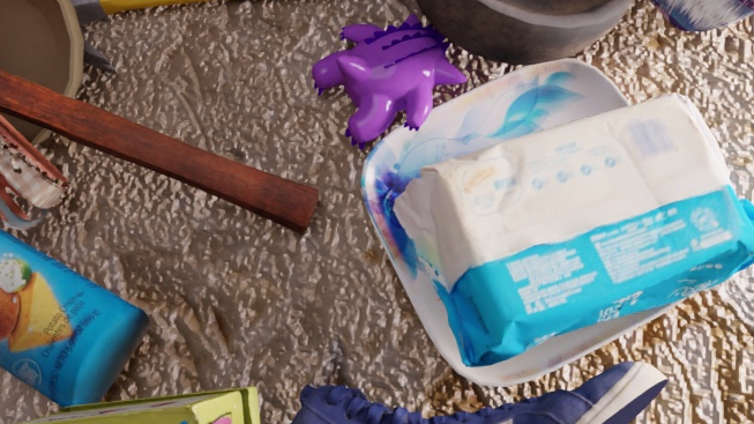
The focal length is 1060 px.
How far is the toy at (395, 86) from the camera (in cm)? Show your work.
Edge pixels: (347, 136), (455, 66)
Physical span ≈ 8.7 cm
Apparent span = √((455 - 347)² + (136 - 66)²) = 129 px
Distance from the camera = focal length × physical span / apparent span = 1060 × 8.7 / 129 = 71.5 cm
